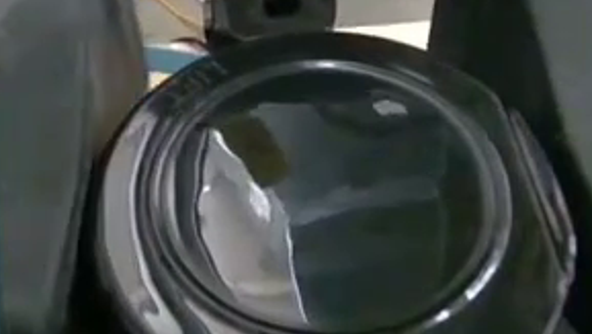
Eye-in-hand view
Q: Find the depth of the surface at (263,281). Give it in cm. Use a full sentence.
A: Seen from the camera, the surface at (263,281) lies at a depth of 5.5 cm.
Q: Quick one: depth of the surface at (74,181) (cm)? Use a full sentence.
A: Looking through the camera, the surface at (74,181) is about 6.5 cm away.
Q: Tell me how far into the scene the surface at (15,294) sits, measured from the camera. Give it in cm. Use a full sentence.
A: The distance from the camera to the surface at (15,294) comes out to 5.9 cm.
Q: depth from camera for the surface at (328,132)
Give it in cm. Use a full sentence.
A: The range from the camera to the surface at (328,132) is 6.4 cm.
Q: Estimate the distance that separates the surface at (74,181) and the surface at (146,121). Give it in cm. Use a full sentence.
A: The distance separating the surface at (74,181) and the surface at (146,121) is roughly 0.9 cm.
Q: What is the depth value of the surface at (377,255) (cm)? Use a full sentence.
A: Relative to the camera, the surface at (377,255) sits at a depth of 5.6 cm.
Q: How much distance separates the camera from the surface at (234,302) (cm)? Use a full sentence.
A: The surface at (234,302) is at a depth of 5.4 cm.
Q: Estimate how far from the lens the surface at (146,121) is. Give it in cm. Use a full sentence.
A: The depth at the surface at (146,121) is 6.4 cm.
